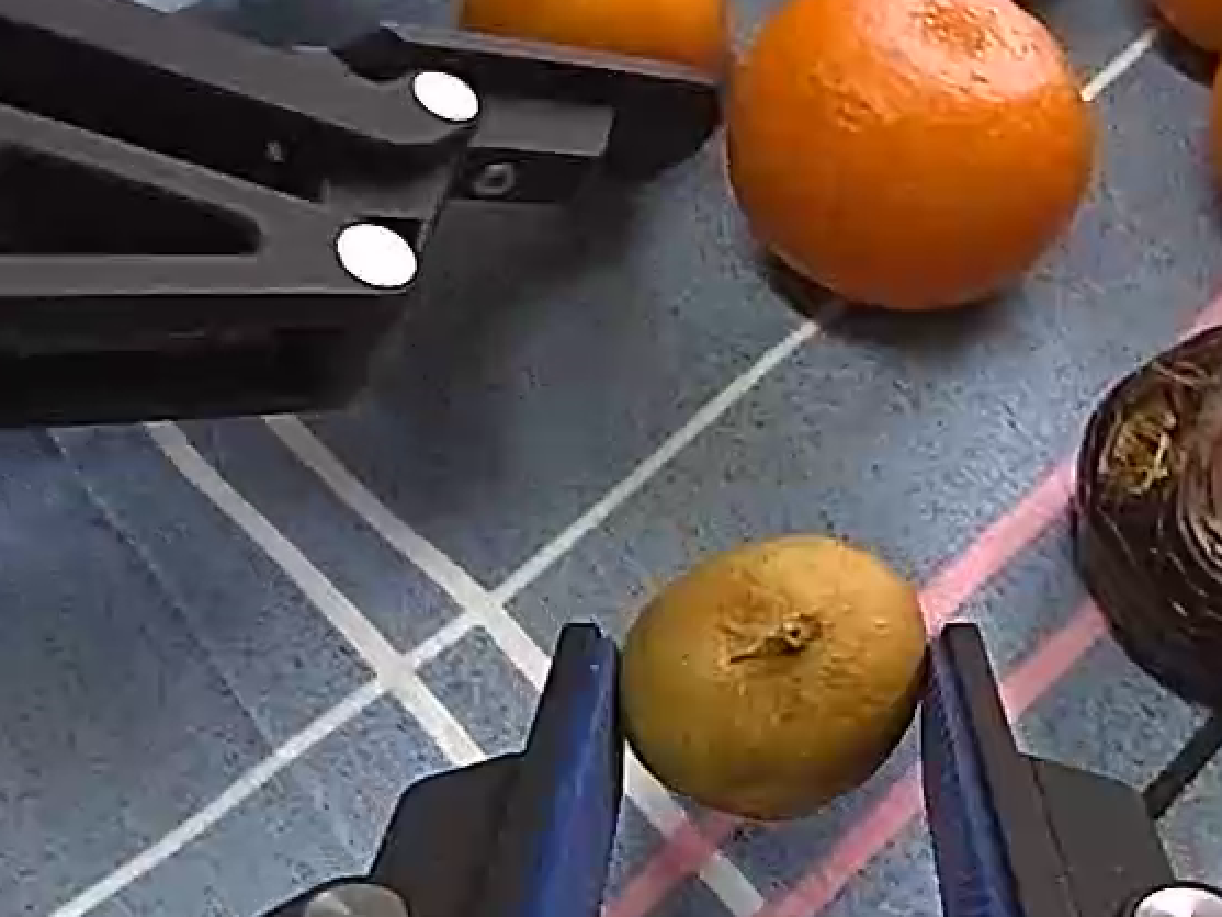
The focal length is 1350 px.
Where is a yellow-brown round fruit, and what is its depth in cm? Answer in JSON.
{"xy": [773, 676], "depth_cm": 11.2}
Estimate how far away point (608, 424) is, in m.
0.170
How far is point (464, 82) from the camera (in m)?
0.149
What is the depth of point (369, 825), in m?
0.141
